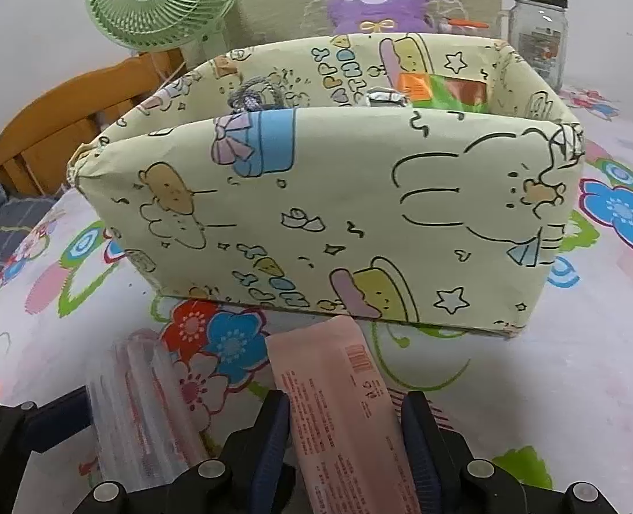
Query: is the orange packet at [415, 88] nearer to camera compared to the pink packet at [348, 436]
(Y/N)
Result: N
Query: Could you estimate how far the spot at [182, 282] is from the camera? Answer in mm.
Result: It's 171mm away.
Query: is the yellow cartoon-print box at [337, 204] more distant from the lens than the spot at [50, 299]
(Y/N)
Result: N
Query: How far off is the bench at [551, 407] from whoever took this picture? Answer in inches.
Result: Roughly 4.4in from the viewpoint.
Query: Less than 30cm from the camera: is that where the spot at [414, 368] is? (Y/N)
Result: Y
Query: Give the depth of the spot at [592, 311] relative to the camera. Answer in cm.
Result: 13.7cm from the camera.
